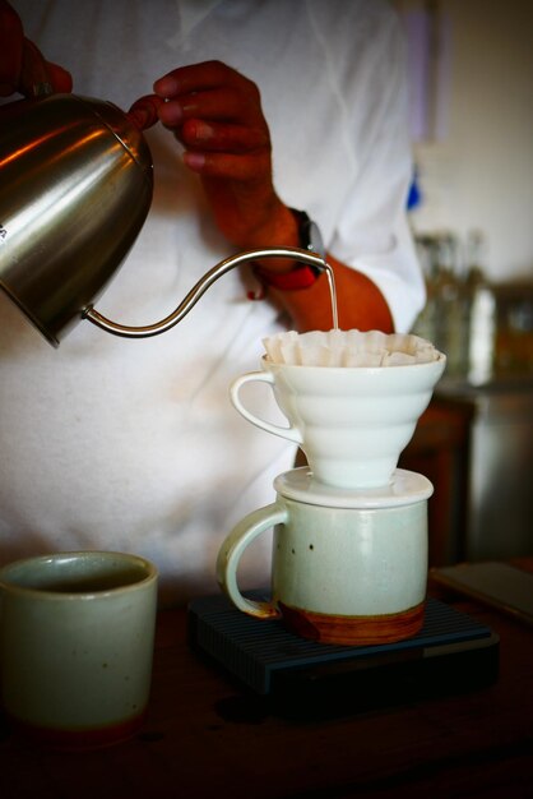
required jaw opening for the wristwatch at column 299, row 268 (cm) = 4
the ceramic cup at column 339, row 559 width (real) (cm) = 9
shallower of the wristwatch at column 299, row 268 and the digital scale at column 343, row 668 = digital scale
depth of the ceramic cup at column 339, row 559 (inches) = 32
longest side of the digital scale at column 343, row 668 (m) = 0.18
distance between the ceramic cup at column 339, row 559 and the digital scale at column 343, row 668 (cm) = 6
